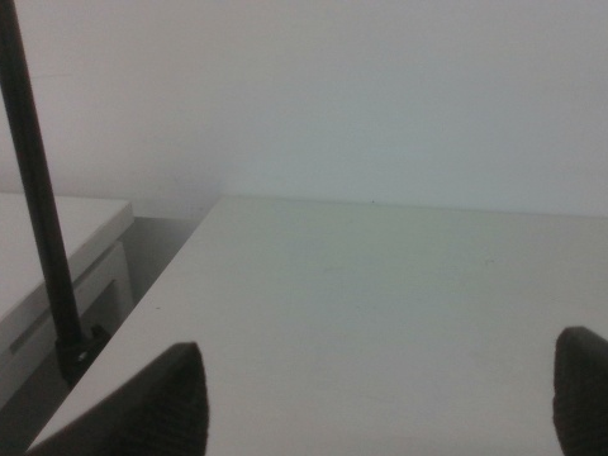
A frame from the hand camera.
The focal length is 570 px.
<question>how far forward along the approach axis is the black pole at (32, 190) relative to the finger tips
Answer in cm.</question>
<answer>31.5</answer>
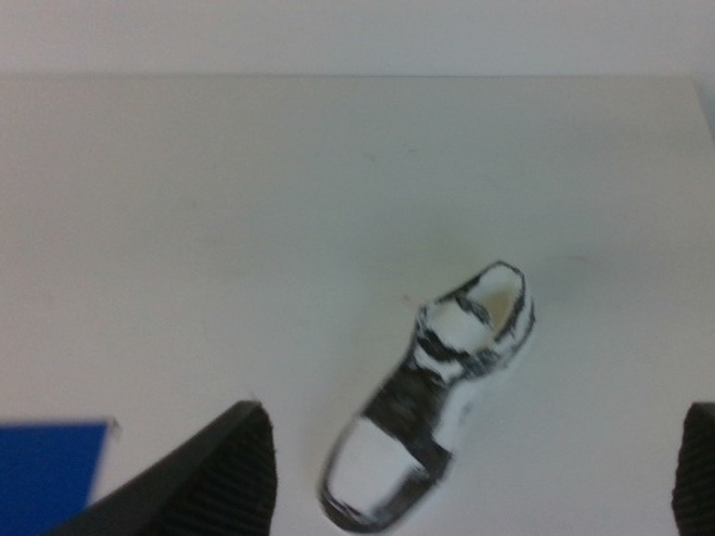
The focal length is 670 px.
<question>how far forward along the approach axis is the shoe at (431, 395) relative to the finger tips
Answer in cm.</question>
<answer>19.6</answer>
